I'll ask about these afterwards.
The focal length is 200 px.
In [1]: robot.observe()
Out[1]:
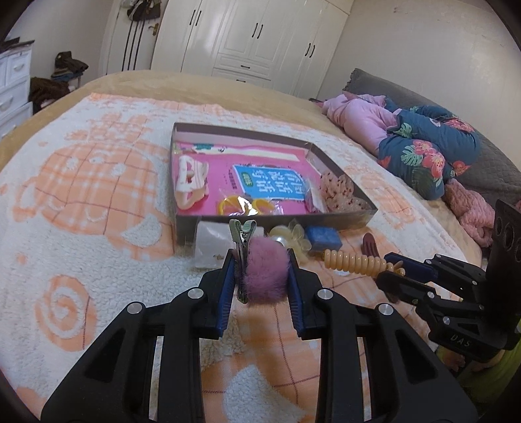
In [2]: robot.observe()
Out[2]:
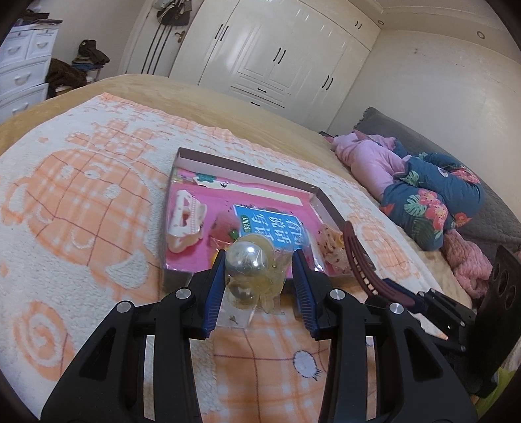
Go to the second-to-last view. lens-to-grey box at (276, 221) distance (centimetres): 20.3
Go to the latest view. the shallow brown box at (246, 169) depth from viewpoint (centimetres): 35.9
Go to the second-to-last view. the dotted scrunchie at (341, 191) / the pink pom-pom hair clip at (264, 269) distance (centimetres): 26.9
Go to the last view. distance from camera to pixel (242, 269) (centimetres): 10.9
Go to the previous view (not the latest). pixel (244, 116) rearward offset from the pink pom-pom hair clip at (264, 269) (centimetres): 43.0
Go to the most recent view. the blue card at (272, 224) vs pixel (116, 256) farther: blue card at (272, 224)
